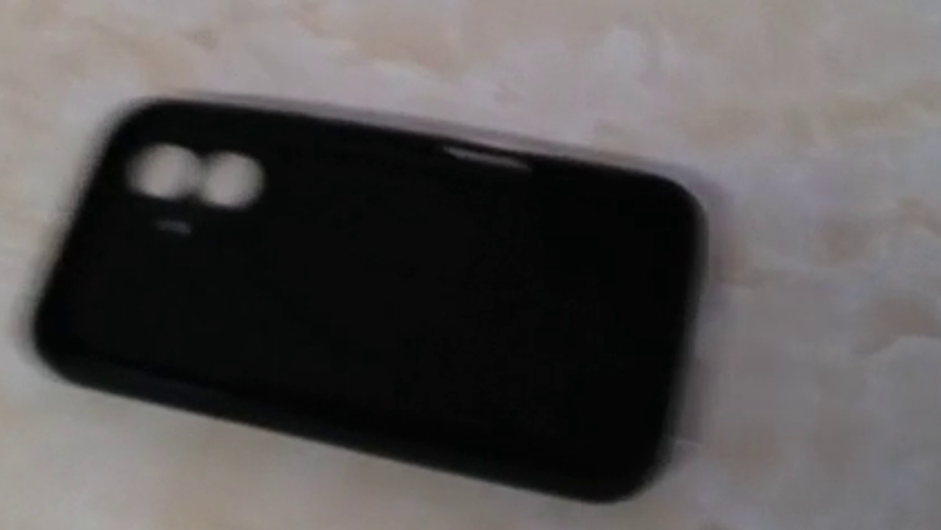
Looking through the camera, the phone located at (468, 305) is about 25.5cm away.
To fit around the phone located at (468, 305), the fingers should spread 7.9cm.
